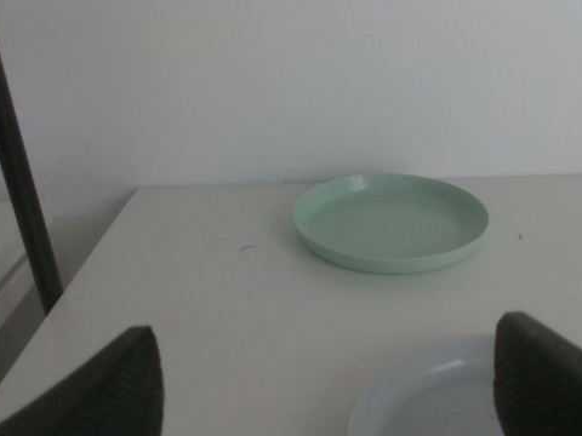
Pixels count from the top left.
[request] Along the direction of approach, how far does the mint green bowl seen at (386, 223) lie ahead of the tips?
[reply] About 408 millimetres.
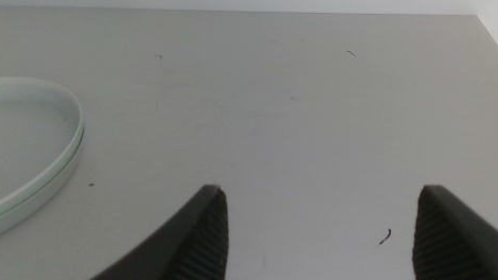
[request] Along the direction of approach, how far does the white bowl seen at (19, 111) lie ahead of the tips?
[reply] About 296 millimetres.
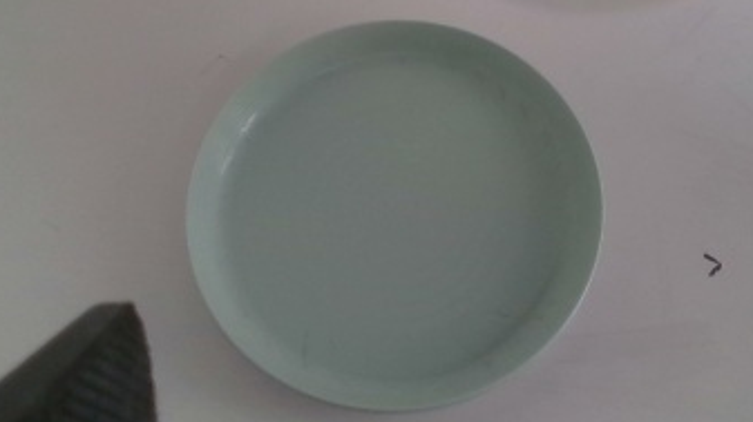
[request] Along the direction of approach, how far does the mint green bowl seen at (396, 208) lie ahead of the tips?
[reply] About 331 millimetres.
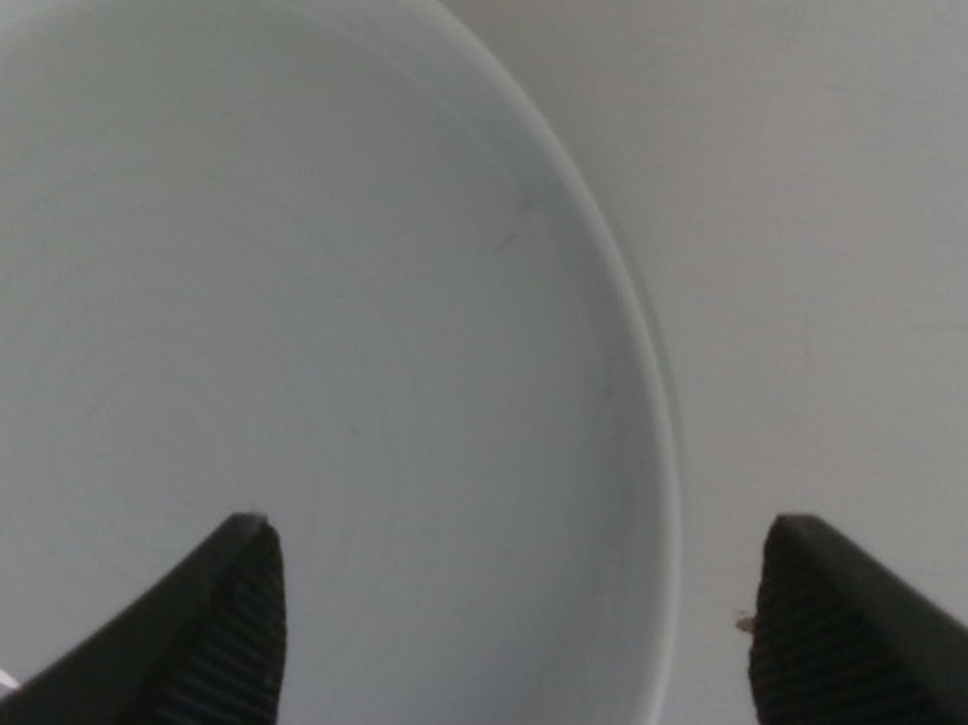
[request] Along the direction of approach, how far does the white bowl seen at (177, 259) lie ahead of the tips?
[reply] About 72 millimetres.
